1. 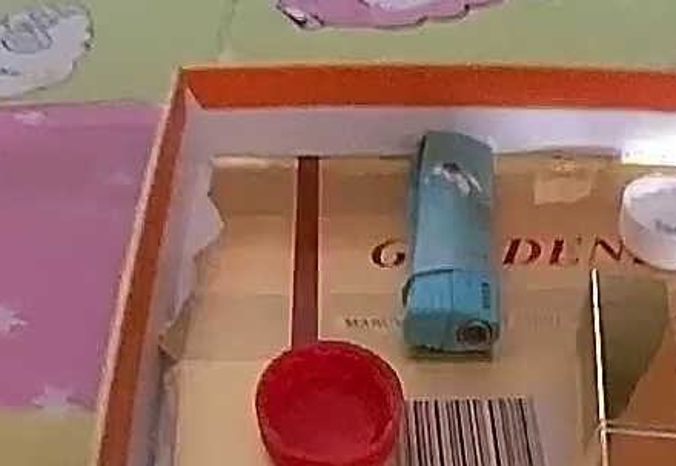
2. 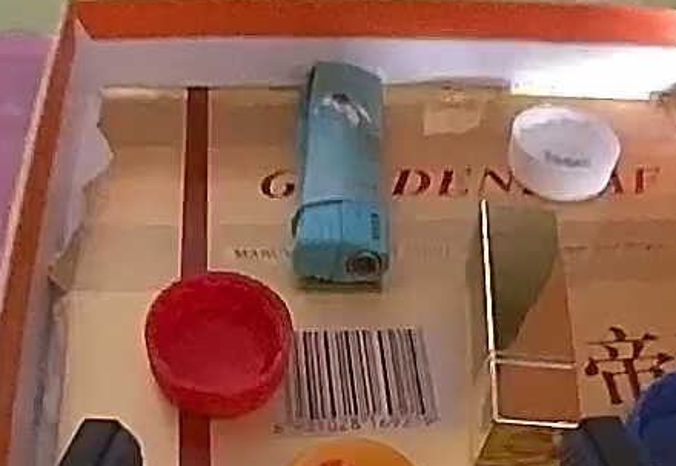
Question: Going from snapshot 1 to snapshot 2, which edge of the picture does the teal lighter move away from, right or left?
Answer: right

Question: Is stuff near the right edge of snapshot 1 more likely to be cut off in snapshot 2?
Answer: no

